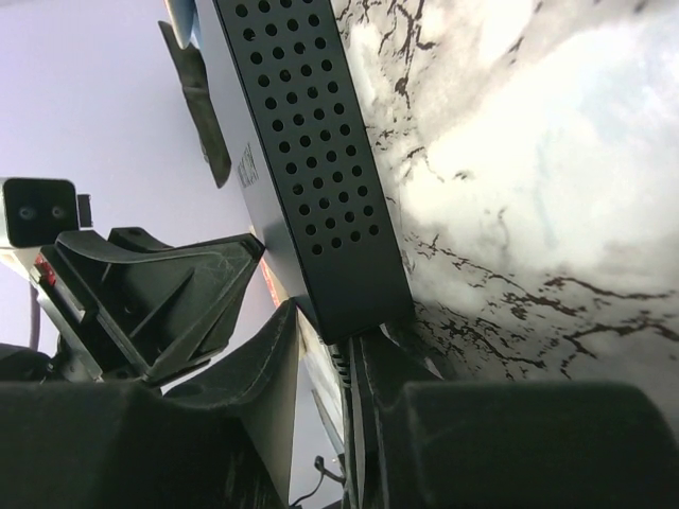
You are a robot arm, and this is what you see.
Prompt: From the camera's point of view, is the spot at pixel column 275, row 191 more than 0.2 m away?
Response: no

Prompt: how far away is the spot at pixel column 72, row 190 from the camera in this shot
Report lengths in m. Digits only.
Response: 0.268

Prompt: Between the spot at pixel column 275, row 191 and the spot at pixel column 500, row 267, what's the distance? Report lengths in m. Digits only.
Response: 0.053

